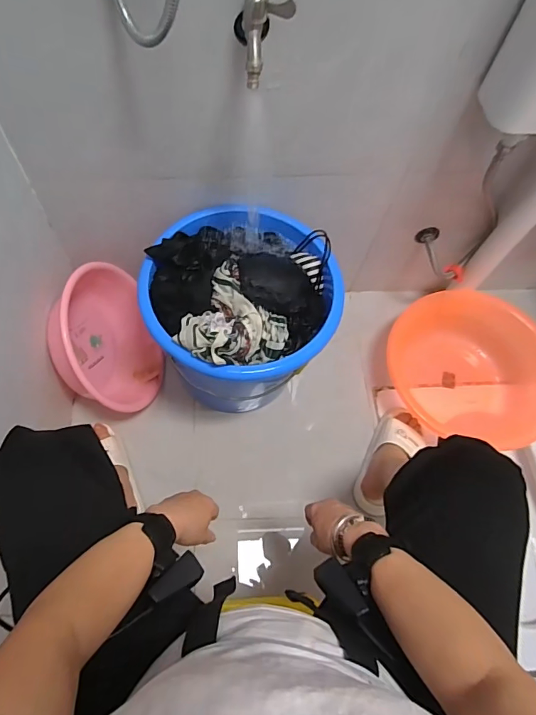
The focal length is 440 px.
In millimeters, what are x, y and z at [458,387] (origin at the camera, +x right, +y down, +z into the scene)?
(417, 64, 1051)

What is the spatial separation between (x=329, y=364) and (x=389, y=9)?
2.181 feet

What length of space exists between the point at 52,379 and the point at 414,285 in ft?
2.87

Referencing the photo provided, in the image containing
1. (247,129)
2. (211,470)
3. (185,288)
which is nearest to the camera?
(247,129)

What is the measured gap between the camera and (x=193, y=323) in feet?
2.24

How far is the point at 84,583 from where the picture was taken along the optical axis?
371mm

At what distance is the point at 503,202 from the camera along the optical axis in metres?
0.86

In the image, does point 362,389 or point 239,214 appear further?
point 362,389

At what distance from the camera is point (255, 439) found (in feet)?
3.25

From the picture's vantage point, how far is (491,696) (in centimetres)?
34.1

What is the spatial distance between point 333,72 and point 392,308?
57.6 cm

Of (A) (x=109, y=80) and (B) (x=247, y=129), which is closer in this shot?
(A) (x=109, y=80)

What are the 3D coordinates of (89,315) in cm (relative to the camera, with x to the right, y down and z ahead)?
(-37.9, -9.1, 88.9)

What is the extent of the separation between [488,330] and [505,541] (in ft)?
1.91

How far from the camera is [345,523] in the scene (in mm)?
548

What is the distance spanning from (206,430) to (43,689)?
26.48 inches

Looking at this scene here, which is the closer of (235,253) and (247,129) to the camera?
(247,129)

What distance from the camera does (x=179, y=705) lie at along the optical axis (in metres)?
0.23

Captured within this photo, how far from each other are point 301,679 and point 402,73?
73.2 cm

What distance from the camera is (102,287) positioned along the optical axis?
0.89 meters

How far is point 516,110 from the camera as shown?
0.61 m

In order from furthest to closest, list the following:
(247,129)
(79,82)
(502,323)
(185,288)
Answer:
1. (502,323)
2. (185,288)
3. (247,129)
4. (79,82)

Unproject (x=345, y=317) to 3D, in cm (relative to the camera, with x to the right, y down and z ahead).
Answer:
(17.8, -10.0, 109.1)
